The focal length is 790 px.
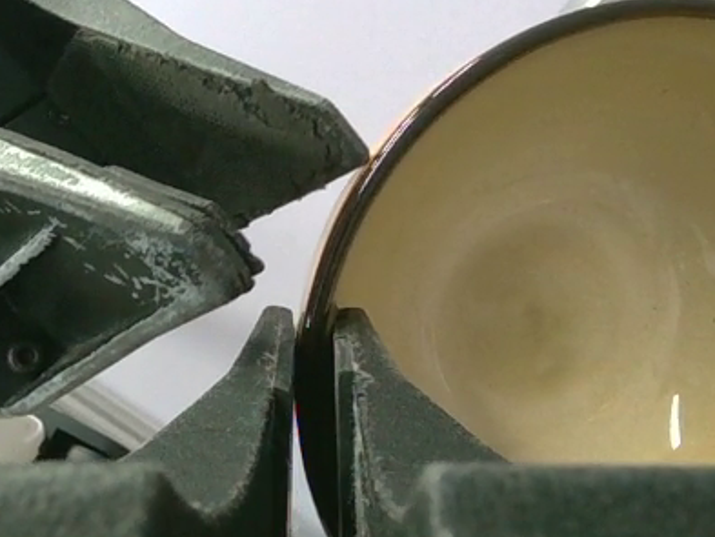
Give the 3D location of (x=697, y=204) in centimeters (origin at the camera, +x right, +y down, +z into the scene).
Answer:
(7.3, -1.4, 17.3)

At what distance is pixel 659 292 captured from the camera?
0.180 metres

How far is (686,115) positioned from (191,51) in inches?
3.89

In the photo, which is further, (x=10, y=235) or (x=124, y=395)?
(x=124, y=395)

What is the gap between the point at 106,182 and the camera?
0.373 feet

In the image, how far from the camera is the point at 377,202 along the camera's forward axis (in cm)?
14.9

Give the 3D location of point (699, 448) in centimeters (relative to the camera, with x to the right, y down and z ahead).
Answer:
(7.6, 4.0, 17.9)

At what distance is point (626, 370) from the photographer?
0.182 meters

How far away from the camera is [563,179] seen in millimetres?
164

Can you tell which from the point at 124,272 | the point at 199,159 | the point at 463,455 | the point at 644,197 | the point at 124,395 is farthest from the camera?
the point at 124,395

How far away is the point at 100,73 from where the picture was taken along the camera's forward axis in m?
0.153

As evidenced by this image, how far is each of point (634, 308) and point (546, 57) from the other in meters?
0.065

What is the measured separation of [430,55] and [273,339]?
52.2cm

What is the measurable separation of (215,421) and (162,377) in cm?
78.8

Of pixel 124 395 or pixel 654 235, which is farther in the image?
pixel 124 395

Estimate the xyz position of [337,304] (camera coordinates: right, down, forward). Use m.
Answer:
(-0.004, 0.006, 0.141)

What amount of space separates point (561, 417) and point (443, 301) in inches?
1.61

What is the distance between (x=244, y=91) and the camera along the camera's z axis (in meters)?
0.132

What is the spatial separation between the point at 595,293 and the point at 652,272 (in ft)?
0.045

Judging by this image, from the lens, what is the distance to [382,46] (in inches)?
24.07

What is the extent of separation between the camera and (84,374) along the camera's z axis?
0.142 metres

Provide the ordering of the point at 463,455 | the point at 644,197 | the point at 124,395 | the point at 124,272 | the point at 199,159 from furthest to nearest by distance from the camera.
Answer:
the point at 124,395
the point at 644,197
the point at 199,159
the point at 124,272
the point at 463,455
